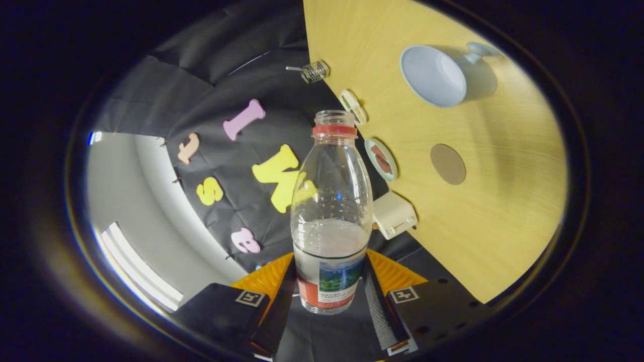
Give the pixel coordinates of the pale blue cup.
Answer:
(433, 75)

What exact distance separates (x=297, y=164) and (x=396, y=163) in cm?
52.1

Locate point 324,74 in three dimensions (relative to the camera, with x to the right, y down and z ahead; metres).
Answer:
(-0.008, -0.511, 0.506)

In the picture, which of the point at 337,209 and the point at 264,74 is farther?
the point at 264,74

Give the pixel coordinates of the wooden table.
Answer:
[503, 211]

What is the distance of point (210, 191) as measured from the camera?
102.9 centimetres

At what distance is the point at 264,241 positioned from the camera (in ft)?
3.48

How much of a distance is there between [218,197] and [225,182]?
0.555ft

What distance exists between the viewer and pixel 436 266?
2.341 ft

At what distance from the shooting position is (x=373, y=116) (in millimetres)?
500

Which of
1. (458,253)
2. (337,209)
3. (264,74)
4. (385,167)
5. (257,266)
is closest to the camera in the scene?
(337,209)

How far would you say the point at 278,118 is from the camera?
0.81 m

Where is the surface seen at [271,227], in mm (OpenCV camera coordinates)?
(-364, 300, 1015)

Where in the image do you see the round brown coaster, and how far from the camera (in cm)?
(448, 164), 27.5 cm

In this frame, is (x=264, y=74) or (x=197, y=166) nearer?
(x=264, y=74)

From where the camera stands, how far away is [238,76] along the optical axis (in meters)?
0.73

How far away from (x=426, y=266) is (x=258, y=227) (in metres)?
1.14

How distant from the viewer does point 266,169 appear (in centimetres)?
90.7

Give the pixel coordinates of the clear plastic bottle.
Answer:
[331, 211]

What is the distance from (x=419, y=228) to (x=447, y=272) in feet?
1.57

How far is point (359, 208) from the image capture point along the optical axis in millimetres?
98
